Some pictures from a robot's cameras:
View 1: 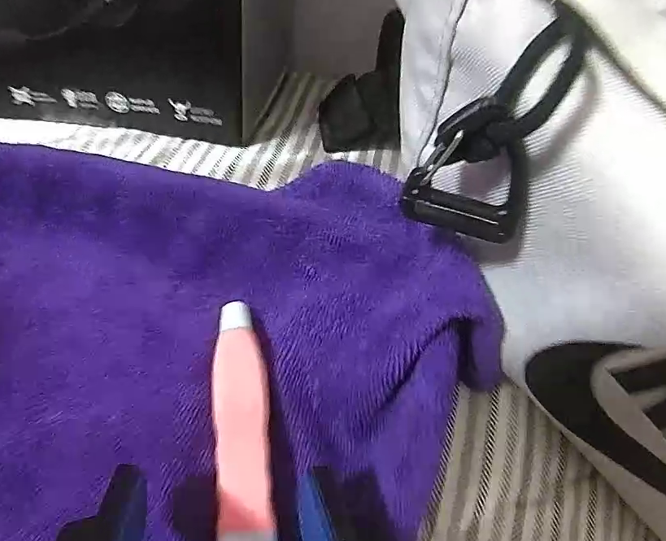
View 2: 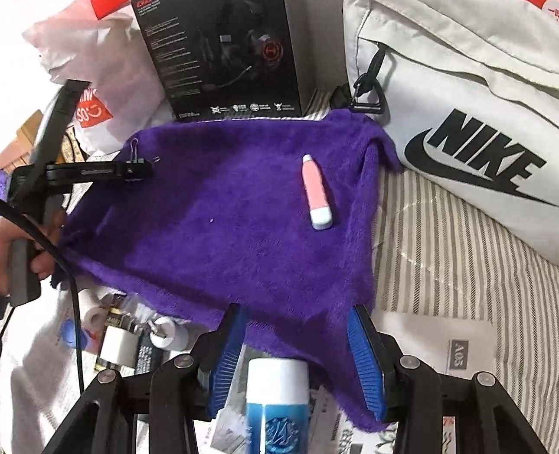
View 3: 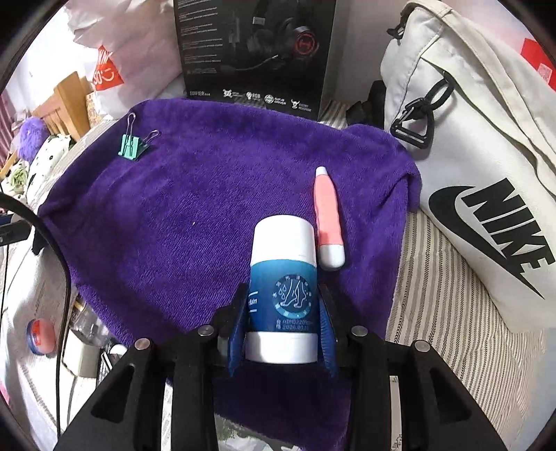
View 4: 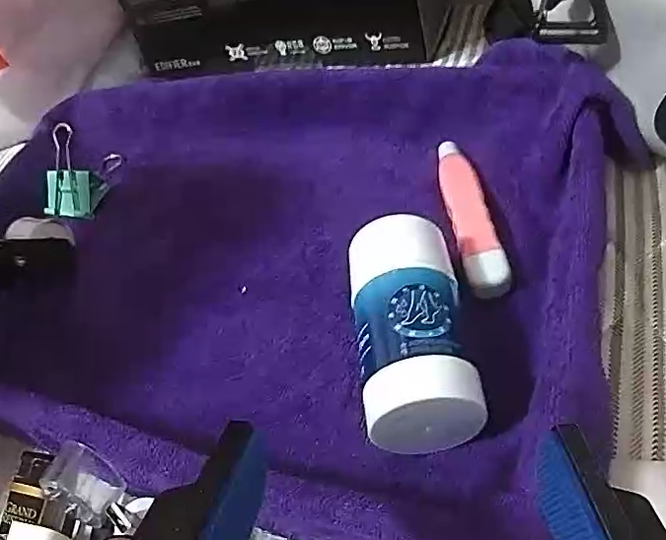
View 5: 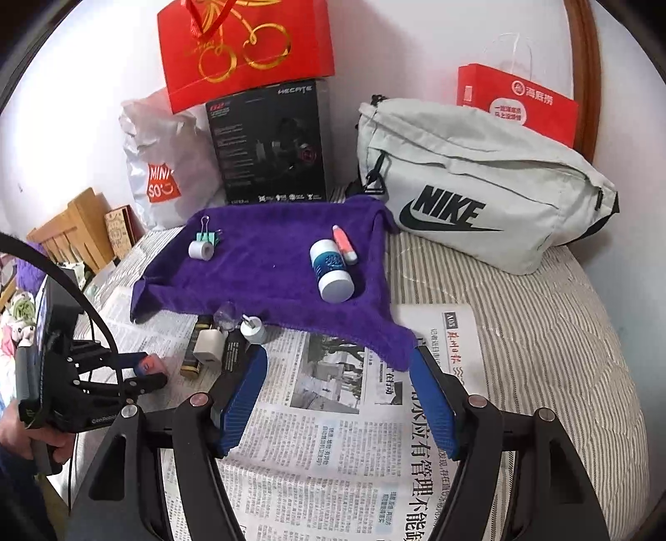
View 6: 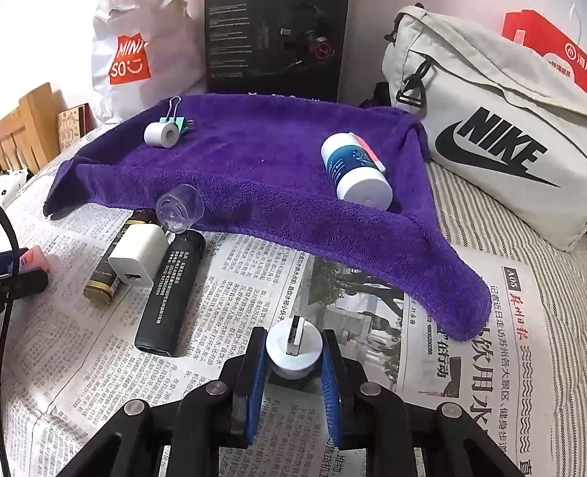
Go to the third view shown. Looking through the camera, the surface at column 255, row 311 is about 93 mm away.
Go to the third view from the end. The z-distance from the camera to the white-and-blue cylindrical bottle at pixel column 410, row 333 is 174 mm.
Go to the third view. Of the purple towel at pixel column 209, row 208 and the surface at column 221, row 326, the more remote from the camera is the purple towel at pixel column 209, row 208.
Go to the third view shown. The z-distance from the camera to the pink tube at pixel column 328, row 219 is 142 mm.
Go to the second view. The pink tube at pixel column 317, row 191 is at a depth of 223 mm.
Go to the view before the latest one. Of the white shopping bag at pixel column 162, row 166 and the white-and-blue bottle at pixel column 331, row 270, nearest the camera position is the white-and-blue bottle.
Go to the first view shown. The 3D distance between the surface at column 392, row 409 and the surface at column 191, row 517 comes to 64 mm.
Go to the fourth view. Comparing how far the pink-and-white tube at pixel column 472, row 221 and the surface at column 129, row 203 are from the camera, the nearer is the pink-and-white tube at pixel column 472, row 221.
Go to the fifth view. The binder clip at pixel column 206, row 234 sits 376 mm from the camera.
